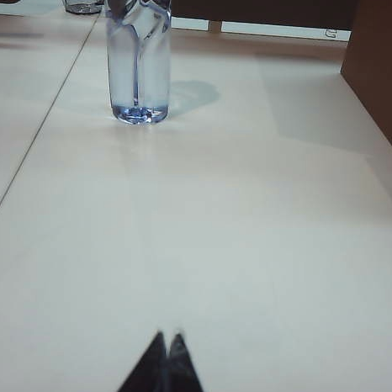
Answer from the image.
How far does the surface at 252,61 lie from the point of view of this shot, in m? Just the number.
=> 0.578
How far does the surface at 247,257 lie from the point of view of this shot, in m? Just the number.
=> 0.278
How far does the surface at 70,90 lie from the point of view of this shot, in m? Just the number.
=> 0.458
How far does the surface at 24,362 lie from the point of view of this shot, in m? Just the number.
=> 0.210
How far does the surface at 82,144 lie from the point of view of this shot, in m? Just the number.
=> 0.375
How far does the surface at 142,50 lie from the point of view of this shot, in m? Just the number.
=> 0.364
